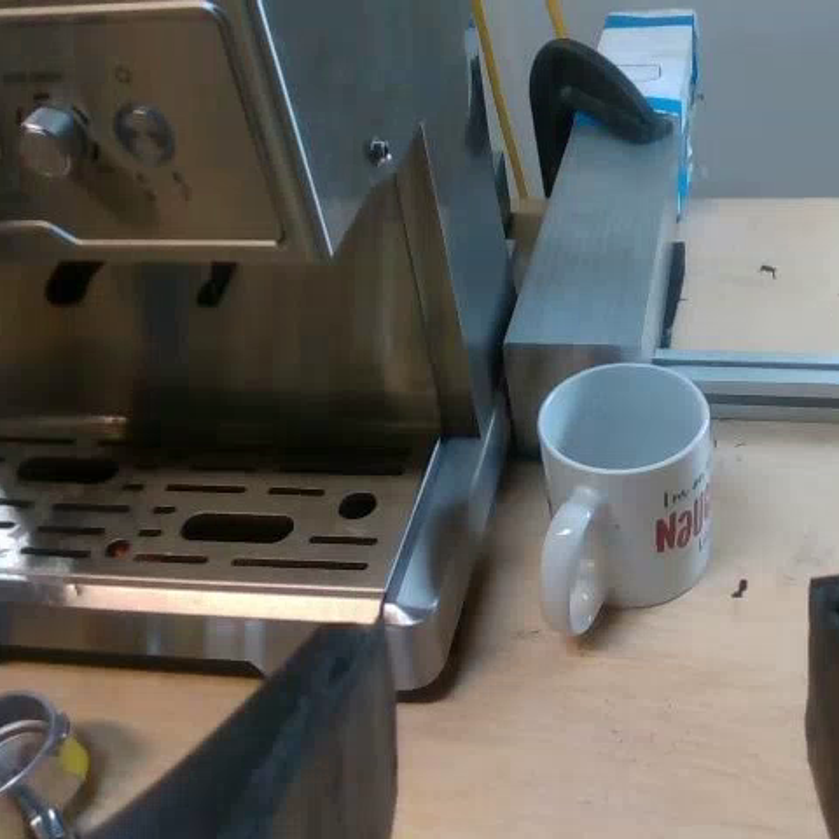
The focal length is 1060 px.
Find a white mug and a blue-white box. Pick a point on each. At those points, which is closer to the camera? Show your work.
White mug: at (626, 481), depth: about 47.7 cm
Blue-white box: at (654, 53), depth: about 87.8 cm
Comparison: 47.7 < 87.8
Closer: white mug
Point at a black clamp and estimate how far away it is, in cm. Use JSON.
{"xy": [588, 79], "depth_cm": 77.2}
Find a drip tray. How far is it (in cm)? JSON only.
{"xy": [203, 516], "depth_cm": 53.4}
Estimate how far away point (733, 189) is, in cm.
136.5
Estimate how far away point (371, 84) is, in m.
0.403
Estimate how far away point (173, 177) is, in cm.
35.8
